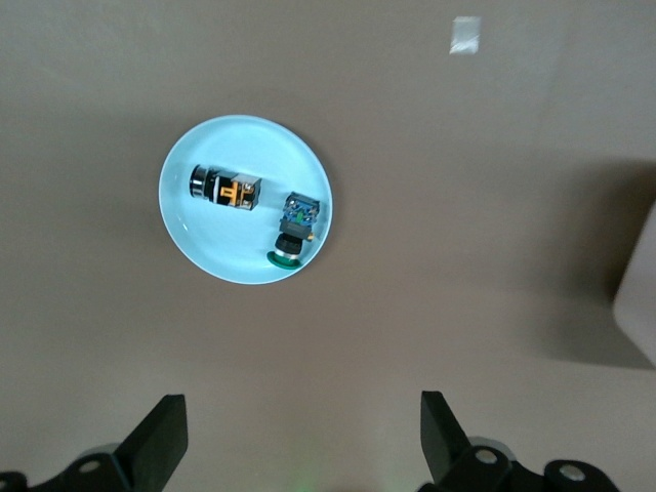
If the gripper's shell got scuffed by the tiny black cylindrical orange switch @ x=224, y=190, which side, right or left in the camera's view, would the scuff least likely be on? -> right
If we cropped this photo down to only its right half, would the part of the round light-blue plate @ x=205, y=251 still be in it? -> no
